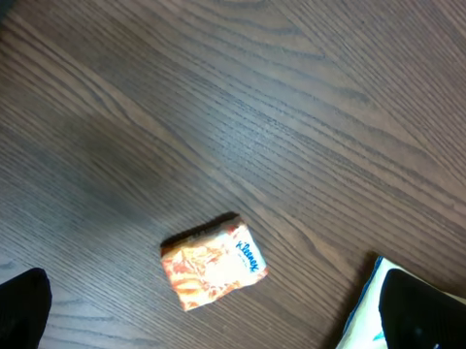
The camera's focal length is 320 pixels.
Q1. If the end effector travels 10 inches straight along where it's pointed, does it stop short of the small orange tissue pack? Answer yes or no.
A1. No

